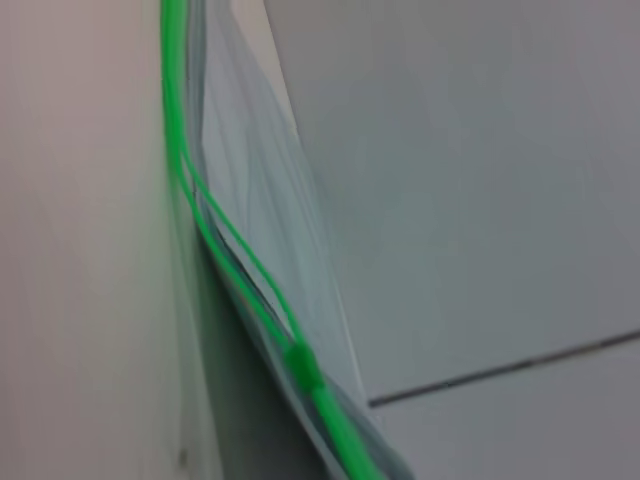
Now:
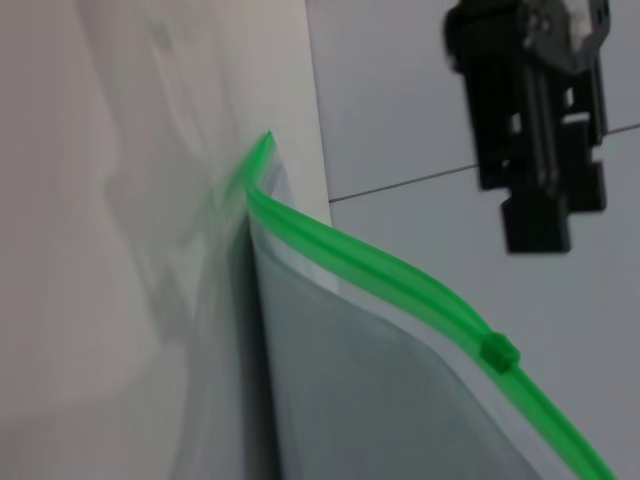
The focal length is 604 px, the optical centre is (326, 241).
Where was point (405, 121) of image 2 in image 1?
out of view
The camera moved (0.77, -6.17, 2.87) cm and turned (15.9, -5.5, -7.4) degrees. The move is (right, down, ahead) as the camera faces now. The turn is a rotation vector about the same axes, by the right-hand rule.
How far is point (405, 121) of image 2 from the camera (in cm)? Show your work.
Same point in image 1: out of view, so can't triangulate
Estimated depth ≈ 54.5 cm
